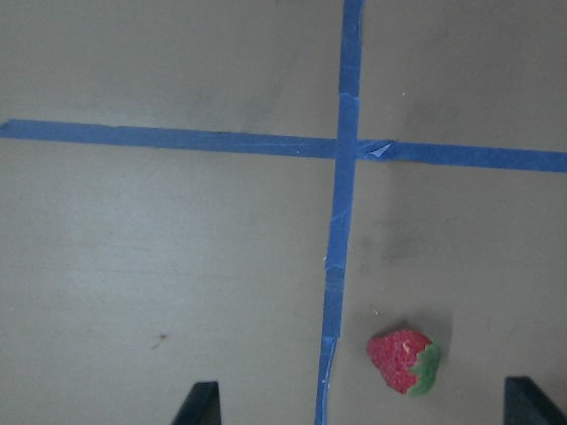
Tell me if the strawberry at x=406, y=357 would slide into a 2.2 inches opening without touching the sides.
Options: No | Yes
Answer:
Yes
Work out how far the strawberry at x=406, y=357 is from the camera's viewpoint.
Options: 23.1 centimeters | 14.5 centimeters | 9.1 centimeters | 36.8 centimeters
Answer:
23.1 centimeters
